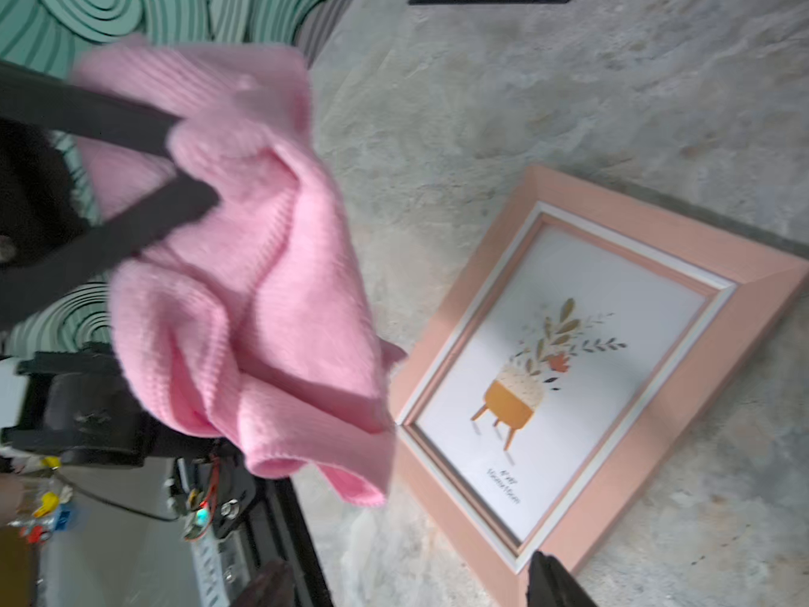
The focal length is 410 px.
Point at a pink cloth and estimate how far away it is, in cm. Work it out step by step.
Pixel: (252, 352)
Edges: (111, 295), (355, 257)
Apparent size = sqrt((355 - 111)^2 + (295 - 257)^2) = 247 px
True size: about 7.5 cm
Depth = focal length * true size / apparent size = 410 * 7.5 / 247 = 12.4 cm
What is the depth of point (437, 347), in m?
0.26
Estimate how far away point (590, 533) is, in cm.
18.9
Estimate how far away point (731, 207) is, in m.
0.19
